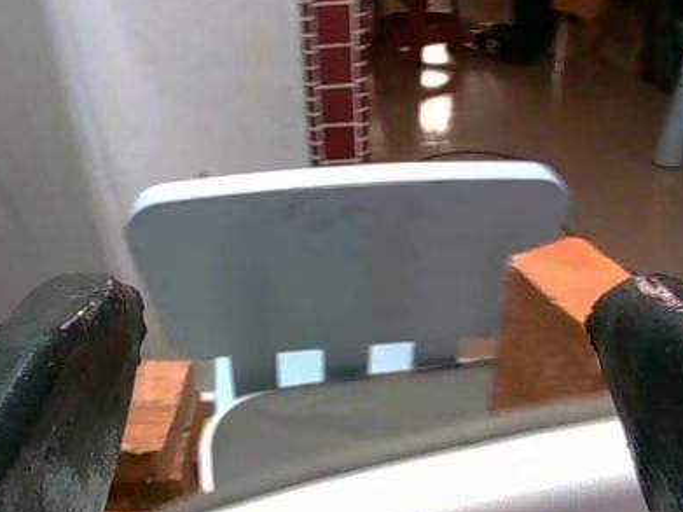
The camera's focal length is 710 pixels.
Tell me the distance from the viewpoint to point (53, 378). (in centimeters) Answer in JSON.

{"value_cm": 7.0}

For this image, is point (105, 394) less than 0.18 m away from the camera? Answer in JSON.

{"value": true}

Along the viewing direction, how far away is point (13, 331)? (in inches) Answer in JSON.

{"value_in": 3.0}

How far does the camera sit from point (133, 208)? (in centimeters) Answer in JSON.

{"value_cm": 54.3}

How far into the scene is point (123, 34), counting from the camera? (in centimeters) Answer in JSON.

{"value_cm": 86.8}

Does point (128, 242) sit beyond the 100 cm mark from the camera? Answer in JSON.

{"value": false}

